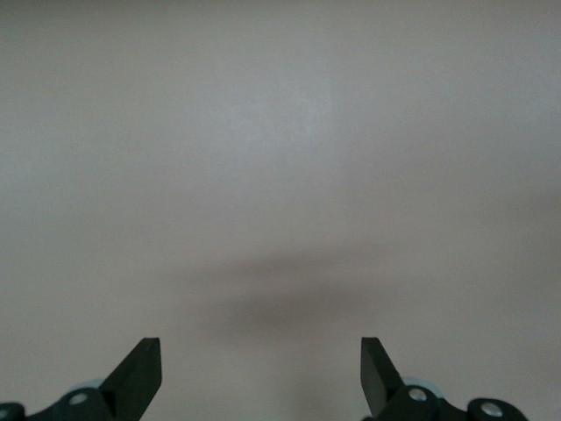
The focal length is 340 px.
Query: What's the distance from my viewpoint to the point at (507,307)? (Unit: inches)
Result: ~24.2 in
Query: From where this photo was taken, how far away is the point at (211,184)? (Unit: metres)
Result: ~0.585 m
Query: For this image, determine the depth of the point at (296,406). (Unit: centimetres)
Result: ~63.2 cm
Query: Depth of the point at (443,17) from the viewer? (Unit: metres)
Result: ~0.557 m
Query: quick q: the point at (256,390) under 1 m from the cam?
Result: yes
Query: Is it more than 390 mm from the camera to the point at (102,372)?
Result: yes
